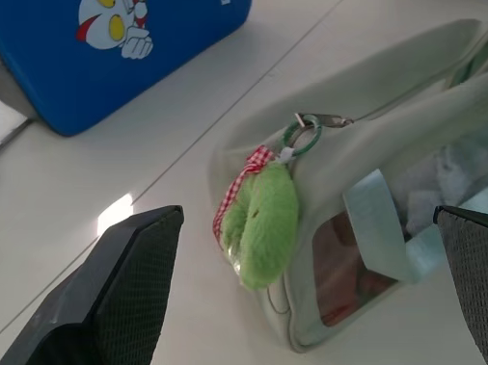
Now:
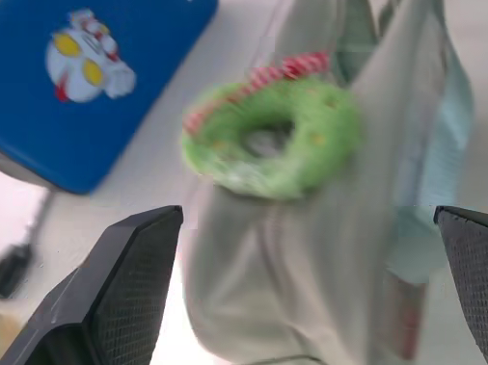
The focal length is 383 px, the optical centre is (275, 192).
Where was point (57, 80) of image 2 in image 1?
[82, 21]
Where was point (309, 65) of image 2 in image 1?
moved
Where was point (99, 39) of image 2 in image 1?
[135, 2]
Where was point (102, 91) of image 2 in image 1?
[118, 48]
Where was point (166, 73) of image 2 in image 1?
[179, 58]
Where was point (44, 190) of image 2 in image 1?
[21, 118]
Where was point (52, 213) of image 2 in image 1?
[20, 140]
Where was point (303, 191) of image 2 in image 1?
moved
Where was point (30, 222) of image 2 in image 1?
out of view
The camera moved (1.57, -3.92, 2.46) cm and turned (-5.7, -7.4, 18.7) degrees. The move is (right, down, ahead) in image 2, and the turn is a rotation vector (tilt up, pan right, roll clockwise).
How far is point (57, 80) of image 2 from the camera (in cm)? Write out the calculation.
In image 1: (82, 21)
Lens distortion: small
Without the rotation = (82, 21) rotated by (5.7, 7.4, -18.7) degrees = (85, 49)
Parallax in y = 49 - 80 = -31 px
Pixels from centre = 49 - 192 = -143 px
Depth = (focal length · move down - pixels from centre · move ahead) / parallax = (383 · (-3.92) - (-143) · 2.46) / (-31) = (-1501.36 - (-351.78)) / (-31) = -1149.58 / (-31) = 37.1 cm
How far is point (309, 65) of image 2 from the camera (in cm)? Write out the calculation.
In image 1: it moved, so can't triangulate
Estimated depth ≈ 17.0 cm
